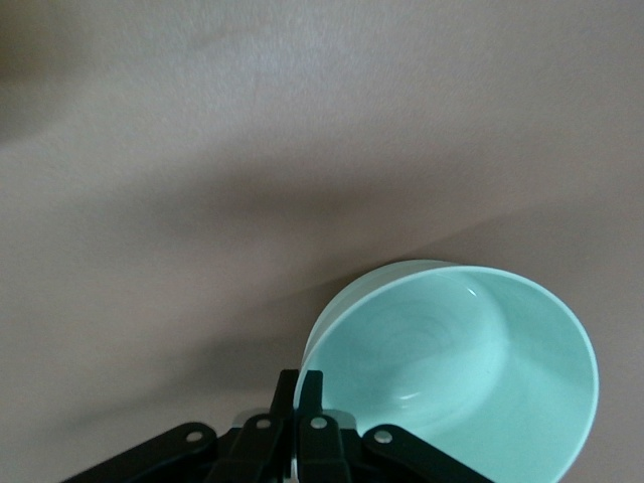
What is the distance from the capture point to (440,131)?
0.151 m

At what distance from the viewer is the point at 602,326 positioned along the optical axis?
18.8cm

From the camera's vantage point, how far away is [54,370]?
0.558 feet

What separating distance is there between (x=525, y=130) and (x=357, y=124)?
0.222 ft

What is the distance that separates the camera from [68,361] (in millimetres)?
170

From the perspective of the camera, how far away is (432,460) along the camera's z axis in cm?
9.9

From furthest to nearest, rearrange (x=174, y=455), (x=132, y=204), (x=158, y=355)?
1. (x=158, y=355)
2. (x=132, y=204)
3. (x=174, y=455)

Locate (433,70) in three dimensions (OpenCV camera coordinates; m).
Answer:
(0.040, -0.065, 0.144)

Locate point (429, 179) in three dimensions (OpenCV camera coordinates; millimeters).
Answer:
(42, -27, 157)

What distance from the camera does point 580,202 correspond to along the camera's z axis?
0.544 ft

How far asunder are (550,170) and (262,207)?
12.0cm

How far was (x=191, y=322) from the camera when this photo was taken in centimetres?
16.9

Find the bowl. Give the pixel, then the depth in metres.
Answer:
(453, 372), 0.191 metres

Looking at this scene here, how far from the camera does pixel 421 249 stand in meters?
0.167

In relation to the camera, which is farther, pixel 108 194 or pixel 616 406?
pixel 616 406

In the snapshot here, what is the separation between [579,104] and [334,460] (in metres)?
0.157

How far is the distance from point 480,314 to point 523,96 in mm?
96

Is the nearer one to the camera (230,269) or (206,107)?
(206,107)
